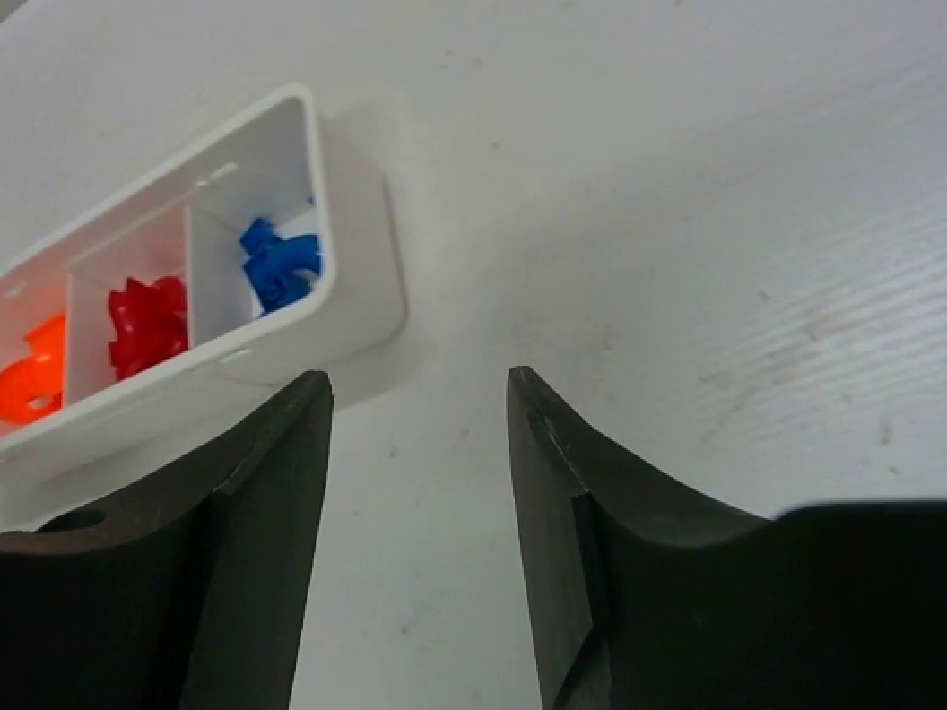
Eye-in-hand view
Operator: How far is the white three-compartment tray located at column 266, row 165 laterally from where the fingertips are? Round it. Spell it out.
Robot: Left: seven centimetres
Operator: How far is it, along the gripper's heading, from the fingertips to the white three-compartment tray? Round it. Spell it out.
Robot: Sixteen centimetres
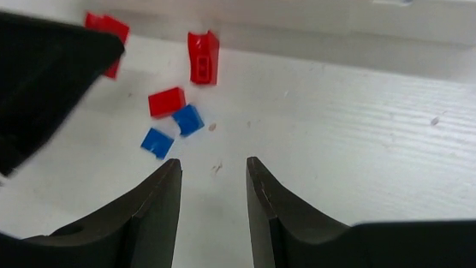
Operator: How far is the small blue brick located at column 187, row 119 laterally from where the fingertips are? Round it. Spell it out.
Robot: Left: two centimetres
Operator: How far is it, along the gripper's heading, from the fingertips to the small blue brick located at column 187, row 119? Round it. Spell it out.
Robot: Six centimetres
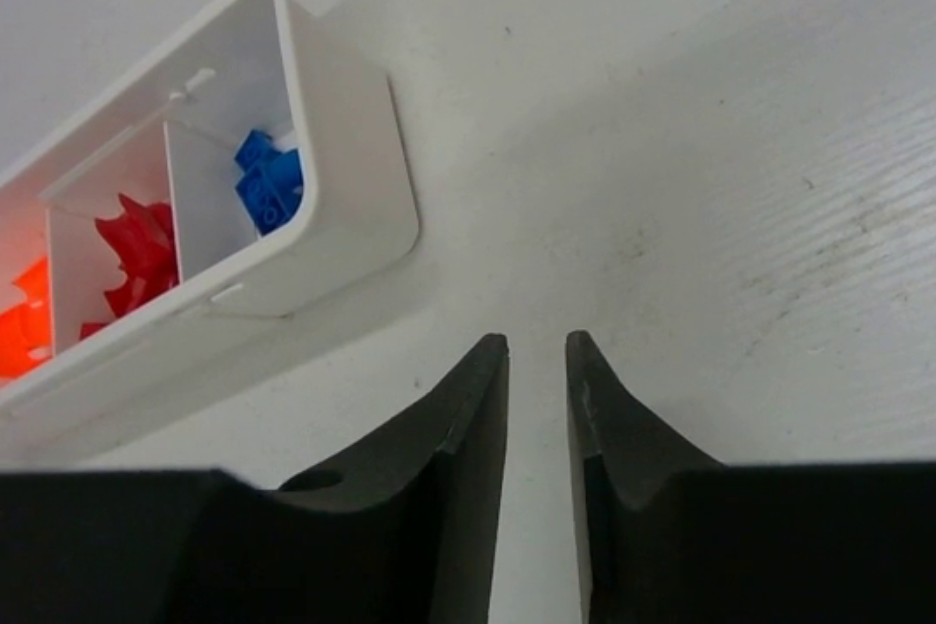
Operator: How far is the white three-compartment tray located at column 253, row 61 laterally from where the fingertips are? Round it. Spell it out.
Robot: Left: eleven centimetres
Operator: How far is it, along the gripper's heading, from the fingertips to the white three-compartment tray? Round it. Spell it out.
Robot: Fourteen centimetres
